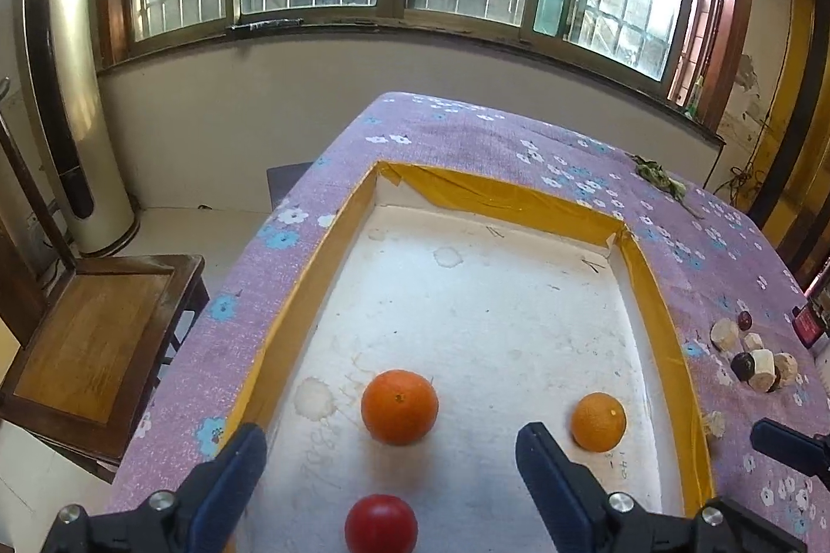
Input: With an aperture of 15 millimeters, is the gripper wide enough for the round orange fruit located at column 400, row 401?
Output: nope
Input: Which vertical direction in the frame gets the red fruit located at column 380, row 531 over to the round orange fruit located at column 400, row 401?
Output: up
